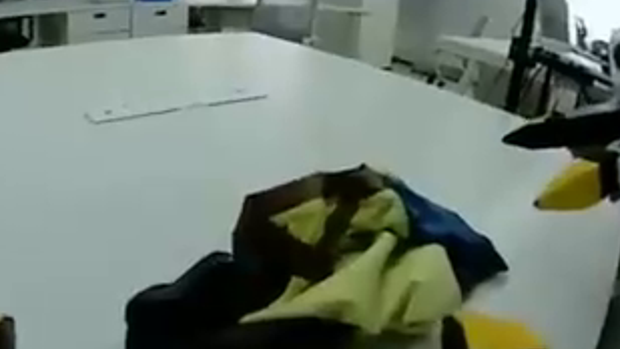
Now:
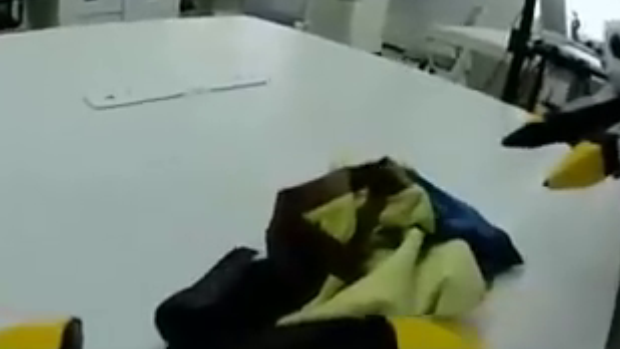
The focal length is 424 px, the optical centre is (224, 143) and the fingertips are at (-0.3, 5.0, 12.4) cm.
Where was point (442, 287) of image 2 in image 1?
[411, 291]
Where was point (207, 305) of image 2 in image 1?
[169, 301]
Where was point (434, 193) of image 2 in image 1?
[409, 198]
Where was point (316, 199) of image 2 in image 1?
[284, 203]
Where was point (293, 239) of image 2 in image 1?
[259, 241]
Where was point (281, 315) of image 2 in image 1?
[245, 313]
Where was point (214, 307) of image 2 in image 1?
[176, 303]
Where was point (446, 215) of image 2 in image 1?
[419, 219]
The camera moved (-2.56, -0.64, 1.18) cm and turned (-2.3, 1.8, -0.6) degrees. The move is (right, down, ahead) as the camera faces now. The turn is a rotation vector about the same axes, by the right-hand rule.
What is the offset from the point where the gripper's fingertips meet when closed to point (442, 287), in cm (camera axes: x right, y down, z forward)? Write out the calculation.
Same point in image 1: (411, 291)
Lens distortion: too large to triangulate
Depth by eye ≈ 21.6 cm
Right of the camera ≈ 12.9 cm
Down from the camera ≈ 8.6 cm
Offset = (right, down, depth) - fingertips = (12.9, 8.6, 21.6) - (-0.3, 5.0, 12.4) = (13.2, 3.6, 9.2) cm
If I closed now, would that point be between the fingertips? no
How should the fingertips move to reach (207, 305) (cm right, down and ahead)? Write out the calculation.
Same point in image 1: (169, 301)
Lens distortion: small
Corrected for the turn = (169, 301) rotated by (2.3, -1.8, 0.6) degrees = (155, 282)
Disparity in x = 155 - 207 = -52 px
Pixels from centre = 155 - 224 = -69 px
Depth = (focal length · move right - pixels from centre · move ahead) / disparity = (424 · (-2.56) - (-69) · 1.18) / (-52) = (-1085.44 - (-81.42)) / (-52) = -1004.02 / (-52) = 19.3 cm
Right of the camera ≈ -0.8 cm
Down from the camera ≈ 7.9 cm
Offset = (right, down, depth) - fingertips = (-0.8, 7.9, 19.3) - (-0.3, 5.0, 12.4) = (-0.5, 2.9, 6.9) cm
If I closed now, would that point be between the fingertips? no
